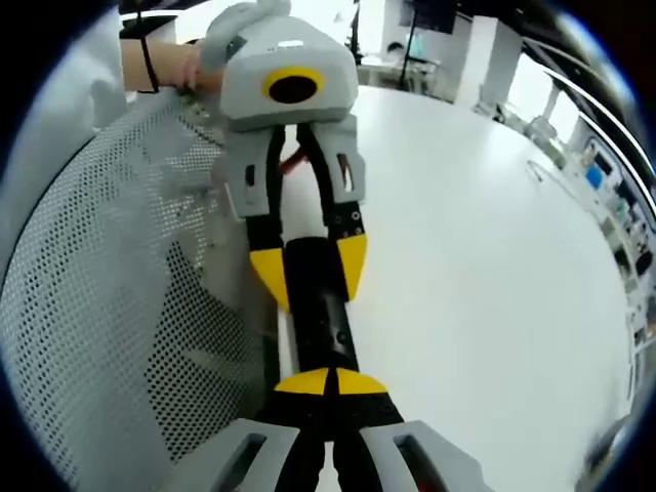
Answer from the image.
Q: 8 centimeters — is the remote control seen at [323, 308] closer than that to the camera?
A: no
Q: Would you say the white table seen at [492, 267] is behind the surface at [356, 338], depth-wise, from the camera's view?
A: yes
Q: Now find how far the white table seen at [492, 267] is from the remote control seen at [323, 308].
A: 189 millimeters
